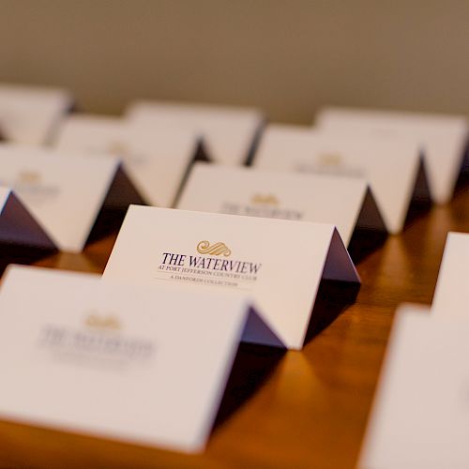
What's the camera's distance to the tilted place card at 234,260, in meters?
0.505 meters from the camera.
